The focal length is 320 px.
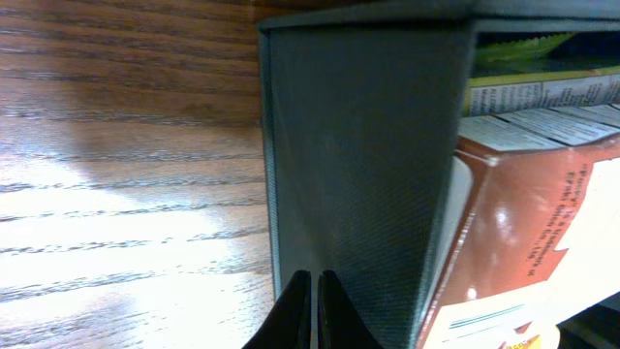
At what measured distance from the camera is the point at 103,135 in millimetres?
97

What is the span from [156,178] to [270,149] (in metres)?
0.042

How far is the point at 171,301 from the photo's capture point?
0.425 ft

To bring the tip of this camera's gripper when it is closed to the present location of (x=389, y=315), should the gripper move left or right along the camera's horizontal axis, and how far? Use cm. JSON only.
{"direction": "right", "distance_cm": 1.8}

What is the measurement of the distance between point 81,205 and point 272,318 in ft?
0.257

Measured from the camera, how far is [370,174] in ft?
0.222

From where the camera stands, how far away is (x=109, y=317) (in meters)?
0.120

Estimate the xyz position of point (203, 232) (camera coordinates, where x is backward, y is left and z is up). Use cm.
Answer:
(-12.5, 4.3, -2.3)

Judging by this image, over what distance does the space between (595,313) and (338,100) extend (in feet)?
0.542

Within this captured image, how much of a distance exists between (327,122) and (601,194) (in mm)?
59

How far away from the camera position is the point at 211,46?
101mm

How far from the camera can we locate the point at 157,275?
0.402ft

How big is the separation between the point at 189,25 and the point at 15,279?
9.8 centimetres

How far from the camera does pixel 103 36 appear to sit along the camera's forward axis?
8.8cm

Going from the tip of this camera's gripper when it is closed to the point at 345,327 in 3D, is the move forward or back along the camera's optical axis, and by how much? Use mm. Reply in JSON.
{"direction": "back", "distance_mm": 34}

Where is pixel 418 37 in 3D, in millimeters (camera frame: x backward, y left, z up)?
(-50, -17, 22)

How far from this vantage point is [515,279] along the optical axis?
0.217ft

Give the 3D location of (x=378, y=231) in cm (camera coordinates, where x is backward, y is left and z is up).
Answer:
(-6.9, -1.4, -1.2)

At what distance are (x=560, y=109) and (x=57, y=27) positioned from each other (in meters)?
0.126

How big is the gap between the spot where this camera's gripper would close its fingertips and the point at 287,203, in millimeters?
35

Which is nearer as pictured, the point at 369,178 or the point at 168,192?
the point at 369,178

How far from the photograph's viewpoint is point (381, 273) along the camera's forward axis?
0.230 ft

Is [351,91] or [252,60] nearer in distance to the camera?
[351,91]

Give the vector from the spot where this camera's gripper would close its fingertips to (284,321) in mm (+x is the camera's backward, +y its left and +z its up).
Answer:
(32, 5, 4)

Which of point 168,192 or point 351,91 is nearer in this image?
point 351,91
